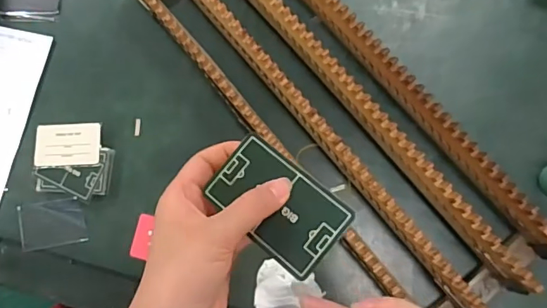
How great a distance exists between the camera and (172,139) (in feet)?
2.018

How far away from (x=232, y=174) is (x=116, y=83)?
1.226 ft

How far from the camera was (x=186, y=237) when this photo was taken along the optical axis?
0.886 ft

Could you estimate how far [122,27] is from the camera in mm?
615

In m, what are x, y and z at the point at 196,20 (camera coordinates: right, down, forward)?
(-0.105, -0.179, 0.625)

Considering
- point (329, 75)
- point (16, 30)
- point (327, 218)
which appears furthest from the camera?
point (16, 30)

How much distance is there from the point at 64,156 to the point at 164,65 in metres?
0.173

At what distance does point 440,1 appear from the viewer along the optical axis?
630 millimetres

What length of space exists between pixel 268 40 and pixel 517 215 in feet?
1.157

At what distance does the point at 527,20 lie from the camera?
0.626 meters

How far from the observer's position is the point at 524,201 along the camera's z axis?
1.725 ft

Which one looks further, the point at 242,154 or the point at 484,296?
the point at 484,296

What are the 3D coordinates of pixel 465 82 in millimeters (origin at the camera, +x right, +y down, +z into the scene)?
(239, -91, 628)

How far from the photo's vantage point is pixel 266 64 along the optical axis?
0.554m

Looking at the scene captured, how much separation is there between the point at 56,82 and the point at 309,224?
469 mm

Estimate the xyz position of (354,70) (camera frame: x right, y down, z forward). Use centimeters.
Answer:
(10.3, -10.9, 63.1)

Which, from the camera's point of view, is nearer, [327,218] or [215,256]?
[215,256]

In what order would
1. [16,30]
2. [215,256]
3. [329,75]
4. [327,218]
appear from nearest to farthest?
[215,256], [327,218], [329,75], [16,30]

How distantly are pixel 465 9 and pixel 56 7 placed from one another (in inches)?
21.54

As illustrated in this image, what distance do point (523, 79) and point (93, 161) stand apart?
1.796 feet

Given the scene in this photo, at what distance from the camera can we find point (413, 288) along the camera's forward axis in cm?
57.9

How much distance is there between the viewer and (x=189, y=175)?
1.018ft

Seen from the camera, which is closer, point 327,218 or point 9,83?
point 327,218
